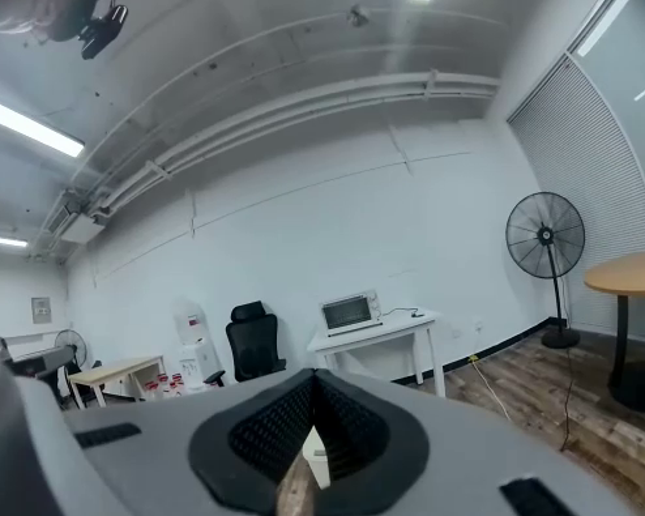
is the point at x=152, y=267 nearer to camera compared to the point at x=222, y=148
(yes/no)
no

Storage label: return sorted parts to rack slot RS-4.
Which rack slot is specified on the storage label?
The storage label specifies rack slot RS-4.

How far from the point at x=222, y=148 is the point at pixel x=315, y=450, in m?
2.61

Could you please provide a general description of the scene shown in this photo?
The photo shows a wide, distorted view of an indoor room with white walls, exposed ceiling pipes and a wood-look floor. A microwave-like appliance rests on a white table along the wall, with a black office chair to its left and a black standing fan to its right. Part of the grey and black gripper fills the bottom of the view.

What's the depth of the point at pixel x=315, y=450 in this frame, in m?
0.68

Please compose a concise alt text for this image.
Wide-angle view from a gripper of a white-walled room with tables, a chair and a standing fan.

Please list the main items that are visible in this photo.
The visible items include a black office chair, a white table, a white microwave-like appliance, a black standing fan, a round wooden-topped table, a light wooden table and ceiling lights.

